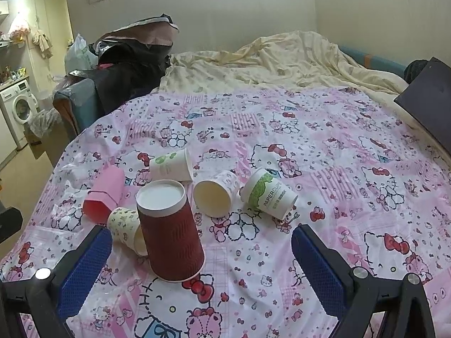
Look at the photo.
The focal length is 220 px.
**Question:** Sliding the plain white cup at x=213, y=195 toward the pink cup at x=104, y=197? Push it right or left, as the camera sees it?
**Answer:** left

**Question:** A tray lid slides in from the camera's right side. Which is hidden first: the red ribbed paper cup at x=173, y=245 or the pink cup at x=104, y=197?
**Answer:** the red ribbed paper cup

